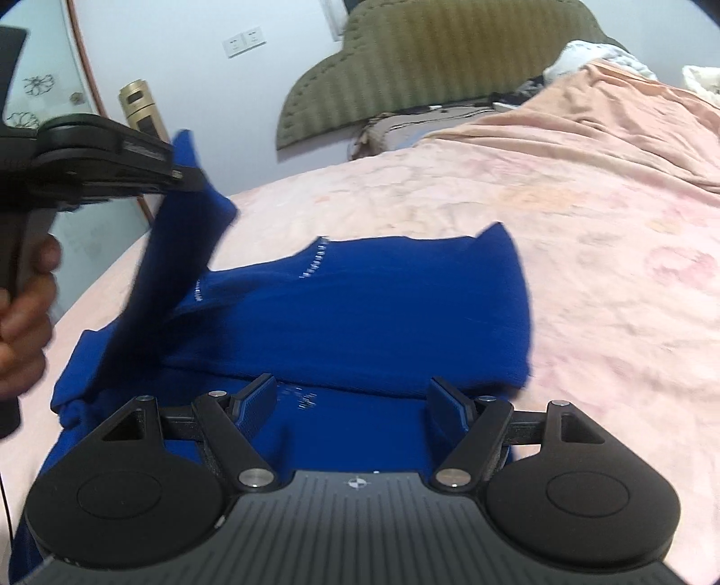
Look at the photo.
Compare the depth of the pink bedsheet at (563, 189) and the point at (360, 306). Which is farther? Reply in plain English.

Comparing the point at (360, 306) and the pink bedsheet at (563, 189), the more distant object is the pink bedsheet.

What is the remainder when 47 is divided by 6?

The remainder is 5.

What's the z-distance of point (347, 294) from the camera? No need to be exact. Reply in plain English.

The camera is separated from point (347, 294) by 11 inches.

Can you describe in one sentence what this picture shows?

A black gripper is in front of a blue garment laid on a pale pink bed, with a hand holding a black device at the left and a padded headboard in the background.

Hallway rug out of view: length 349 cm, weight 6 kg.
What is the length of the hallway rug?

349 cm

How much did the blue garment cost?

The photo can't tell me what the garment cost.

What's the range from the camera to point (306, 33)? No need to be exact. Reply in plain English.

Point (306, 33) sits 42 inches from the camera.

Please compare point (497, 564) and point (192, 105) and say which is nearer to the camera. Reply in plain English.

Looking at point (497, 564) and point (192, 105), the camera sits closer to point (497, 564).

